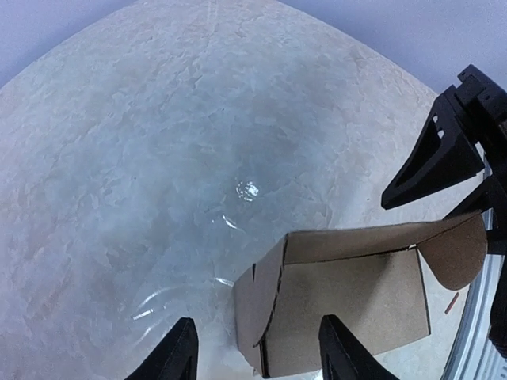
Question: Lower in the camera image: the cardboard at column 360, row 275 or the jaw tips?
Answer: the jaw tips

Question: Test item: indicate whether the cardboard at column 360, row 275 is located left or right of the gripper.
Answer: right

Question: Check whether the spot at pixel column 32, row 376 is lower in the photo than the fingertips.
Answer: yes

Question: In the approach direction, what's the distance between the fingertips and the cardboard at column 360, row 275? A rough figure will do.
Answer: around 0.05 m

